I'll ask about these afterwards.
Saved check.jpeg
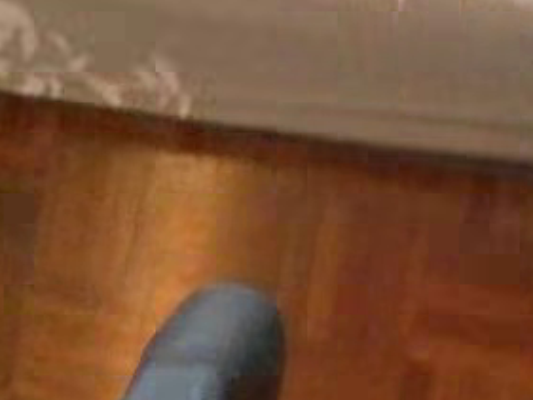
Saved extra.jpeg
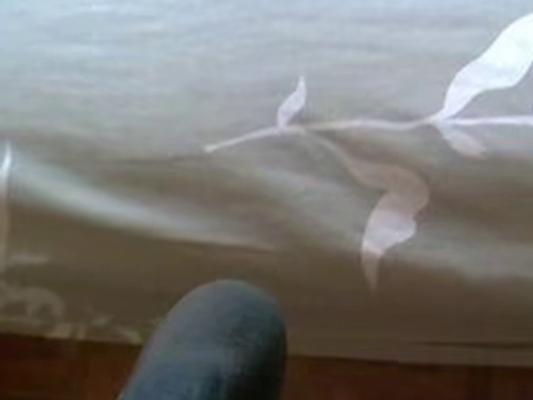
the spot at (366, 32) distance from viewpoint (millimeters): 307
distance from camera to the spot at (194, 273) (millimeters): 360
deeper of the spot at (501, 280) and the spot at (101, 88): spot at (101, 88)
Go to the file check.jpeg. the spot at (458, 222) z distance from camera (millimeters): 660
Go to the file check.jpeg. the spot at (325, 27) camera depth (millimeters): 308
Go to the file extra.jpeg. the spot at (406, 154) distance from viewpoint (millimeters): 298
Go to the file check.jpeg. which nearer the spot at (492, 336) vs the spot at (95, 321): spot at (492, 336)
